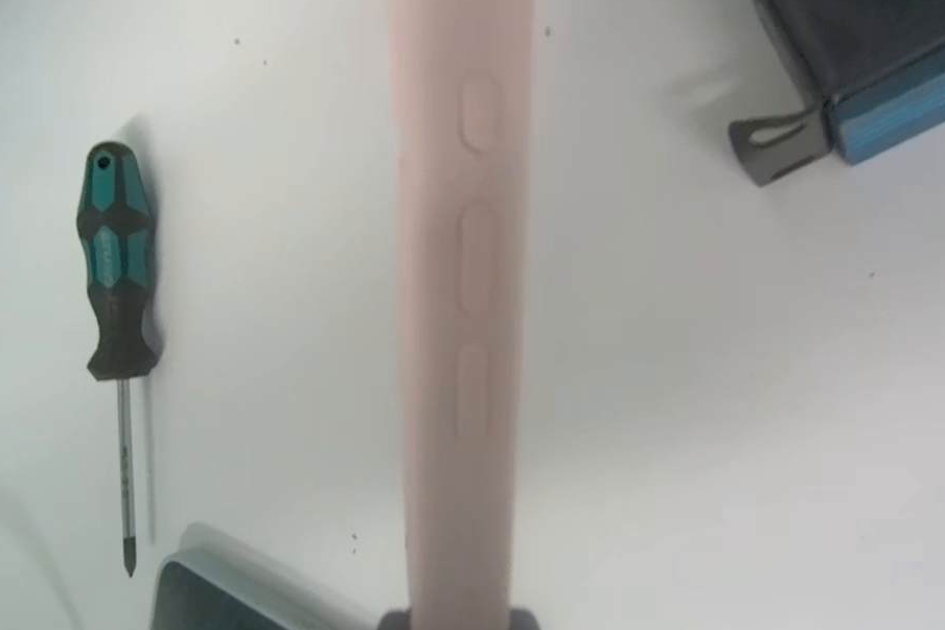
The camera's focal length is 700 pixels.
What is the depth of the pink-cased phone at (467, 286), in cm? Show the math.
Actual span ~ 1.2 cm
Edges: (402, 284), (520, 288)
Span in pixels = sqrt((520 - 402)**2 + (288 - 284)**2) = 118 px
Distance = focal length * actual span / span in pixels = 700 * 1.2 / 118 = 7.1 cm
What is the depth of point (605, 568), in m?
0.20
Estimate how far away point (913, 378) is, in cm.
16.8
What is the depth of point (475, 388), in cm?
7.1
